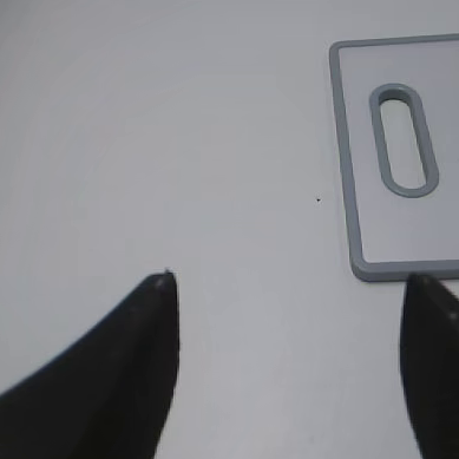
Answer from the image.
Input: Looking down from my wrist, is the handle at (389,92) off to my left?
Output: No
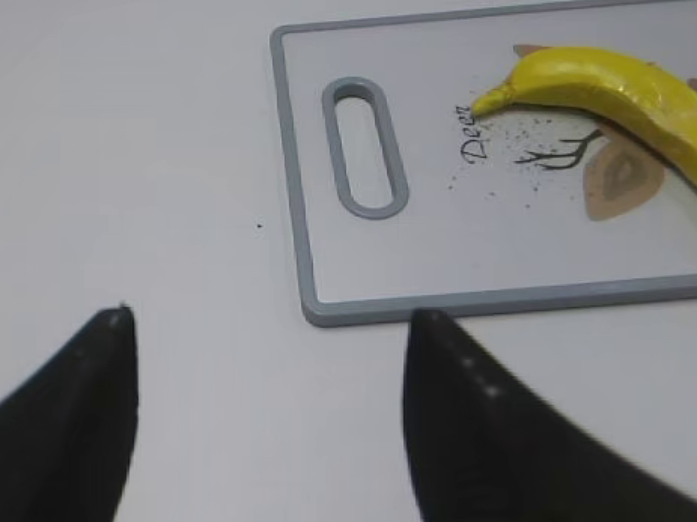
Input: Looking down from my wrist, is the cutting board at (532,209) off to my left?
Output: No
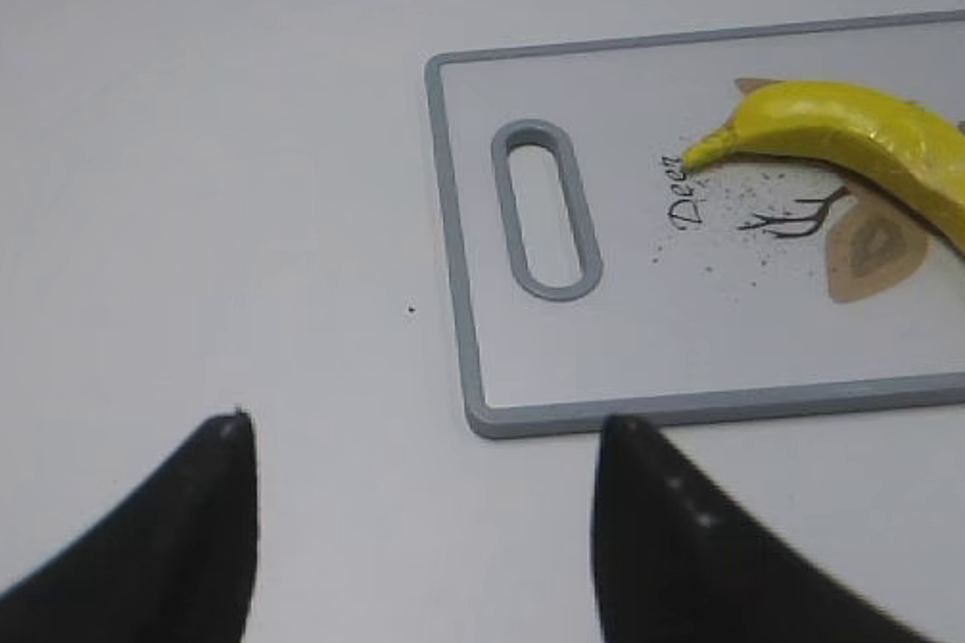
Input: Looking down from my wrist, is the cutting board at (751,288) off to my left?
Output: No
